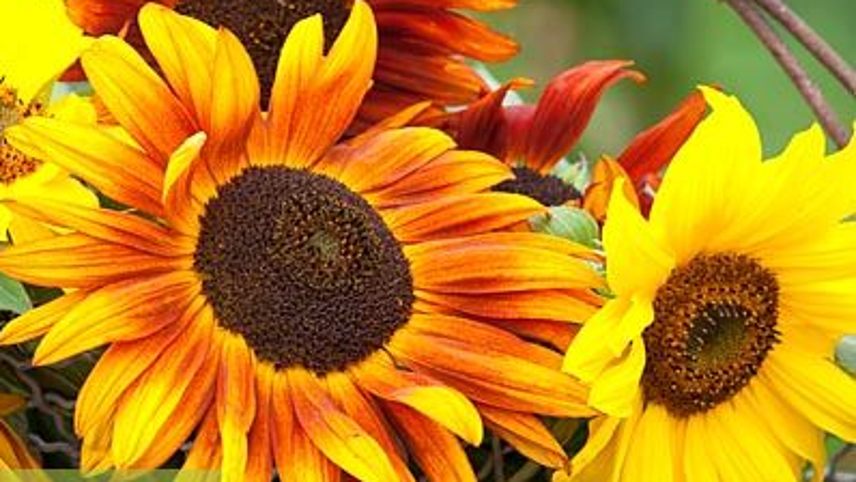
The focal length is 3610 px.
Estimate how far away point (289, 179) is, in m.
0.95
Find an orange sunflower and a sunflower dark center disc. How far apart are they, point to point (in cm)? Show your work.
Orange sunflower: pixel (293, 287), depth ≈ 93.2 cm
Sunflower dark center disc: pixel (302, 270), depth ≈ 93.5 cm
Difference in the image plane ≈ 0.5 cm
Depth difference = 93.5 - 93.2 = 0.3 cm
Total distance = √(difference in the image plane² + depth difference²) = √(0.5² + 0.3²) = 0.6 cm
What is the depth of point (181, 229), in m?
0.94
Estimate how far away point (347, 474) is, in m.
0.93
